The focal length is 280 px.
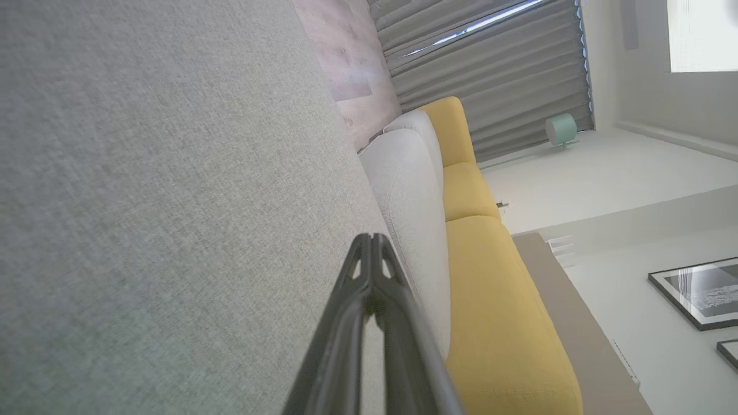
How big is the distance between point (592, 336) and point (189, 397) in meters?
1.447

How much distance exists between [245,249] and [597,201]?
7.859 ft

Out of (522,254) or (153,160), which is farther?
(522,254)

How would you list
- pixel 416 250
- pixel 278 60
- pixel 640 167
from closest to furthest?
pixel 278 60 → pixel 416 250 → pixel 640 167

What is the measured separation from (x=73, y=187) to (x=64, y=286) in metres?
0.034

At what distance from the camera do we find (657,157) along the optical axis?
6.956 feet

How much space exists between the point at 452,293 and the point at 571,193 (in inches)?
63.85

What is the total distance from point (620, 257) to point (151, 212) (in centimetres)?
235.4

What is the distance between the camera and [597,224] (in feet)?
5.813

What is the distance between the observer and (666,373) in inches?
43.47

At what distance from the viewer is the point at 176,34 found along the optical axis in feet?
0.491

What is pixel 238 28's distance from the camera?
0.204 meters

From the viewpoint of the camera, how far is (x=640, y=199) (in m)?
1.739

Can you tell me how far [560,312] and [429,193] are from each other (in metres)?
0.827

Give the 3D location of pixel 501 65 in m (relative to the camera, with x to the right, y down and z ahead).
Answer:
(1.470, -1.730, 3.090)

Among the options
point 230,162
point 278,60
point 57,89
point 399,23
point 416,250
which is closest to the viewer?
point 57,89

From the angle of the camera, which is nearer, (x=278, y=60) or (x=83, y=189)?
(x=83, y=189)

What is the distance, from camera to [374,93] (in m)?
2.282

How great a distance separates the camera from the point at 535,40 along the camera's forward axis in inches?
115.43

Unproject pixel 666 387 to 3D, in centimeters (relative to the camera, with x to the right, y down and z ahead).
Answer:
(120.5, 67.8, 106.2)

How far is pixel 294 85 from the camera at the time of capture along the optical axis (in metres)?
0.261

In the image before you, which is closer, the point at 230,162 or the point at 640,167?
the point at 230,162

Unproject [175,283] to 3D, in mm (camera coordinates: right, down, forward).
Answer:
(-83, 27, 120)
